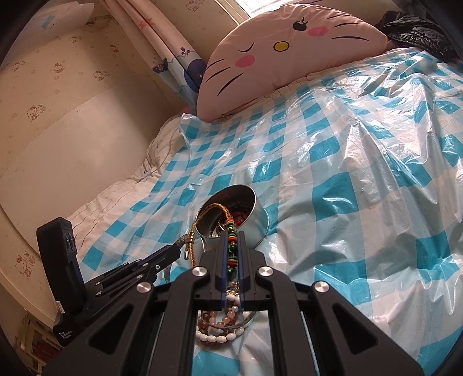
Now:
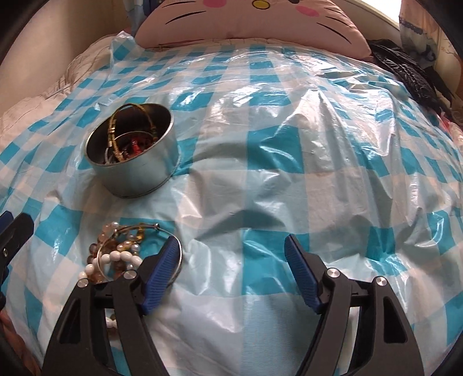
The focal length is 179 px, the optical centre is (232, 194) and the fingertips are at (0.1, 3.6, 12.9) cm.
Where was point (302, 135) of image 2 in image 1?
[352, 177]
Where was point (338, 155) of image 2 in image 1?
[382, 184]
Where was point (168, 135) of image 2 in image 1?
[256, 207]
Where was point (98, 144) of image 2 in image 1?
[205, 221]
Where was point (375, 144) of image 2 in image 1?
[417, 152]
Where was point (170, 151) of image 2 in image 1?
[260, 219]
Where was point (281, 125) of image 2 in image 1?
[335, 175]
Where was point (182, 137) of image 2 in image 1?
[267, 204]
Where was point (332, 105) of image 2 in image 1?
[373, 132]
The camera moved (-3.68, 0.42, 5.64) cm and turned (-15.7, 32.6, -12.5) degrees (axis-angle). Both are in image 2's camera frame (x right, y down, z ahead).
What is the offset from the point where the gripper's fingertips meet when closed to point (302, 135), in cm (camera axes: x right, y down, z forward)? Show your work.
In image 1: (352, 177)
Lens distortion: too large to triangulate
Depth ≈ 16.9 cm
Right of the camera ≈ 7.3 cm
Down from the camera ≈ -6.1 cm
Offset = (right, down, depth) − fingertips = (7.3, -6.1, 16.9) − (0.1, 3.6, 12.9) = (7.2, -9.7, 4.0) cm
If I closed now, would that point be between the fingertips? no
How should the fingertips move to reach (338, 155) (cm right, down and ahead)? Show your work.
In image 1: (382, 184)
Lens distortion: too large to triangulate
Depth ≈ 14.9 cm
Right of the camera ≈ 10.3 cm
Down from the camera ≈ -3.8 cm
Offset = (right, down, depth) − fingertips = (10.3, -3.8, 14.9) − (0.1, 3.6, 12.9) = (10.2, -7.4, 2.0) cm
If I closed now, would that point be between the fingertips? no
